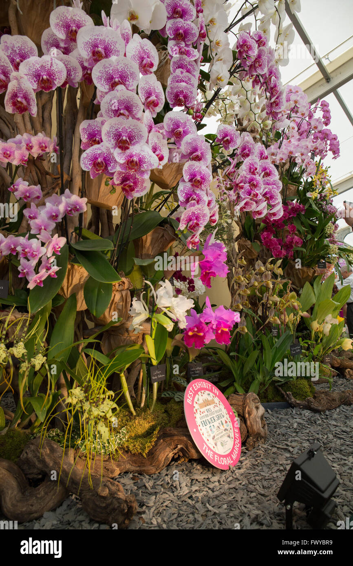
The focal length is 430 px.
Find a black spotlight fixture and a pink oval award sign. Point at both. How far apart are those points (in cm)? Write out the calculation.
Black spotlight fixture: pixel (310, 488), depth ≈ 75.6 cm
Pink oval award sign: pixel (212, 424), depth ≈ 101.5 cm
Gap in the image plane ≈ 15.3 cm
Depth gap = 101.5 - 75.6 = 25.9 cm
Straight-line distance = sqrt(gap in the image plane^2 + depth gap^2) = sqrt(15.3^2 + 25.9^2) = 30.1 cm
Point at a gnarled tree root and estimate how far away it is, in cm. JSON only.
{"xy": [154, 457], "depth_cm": 95.6}
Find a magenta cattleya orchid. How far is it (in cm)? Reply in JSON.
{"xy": [213, 261], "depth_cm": 101.5}
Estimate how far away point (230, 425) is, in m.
1.054
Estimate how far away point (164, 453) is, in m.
0.961
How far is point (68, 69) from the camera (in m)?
0.728
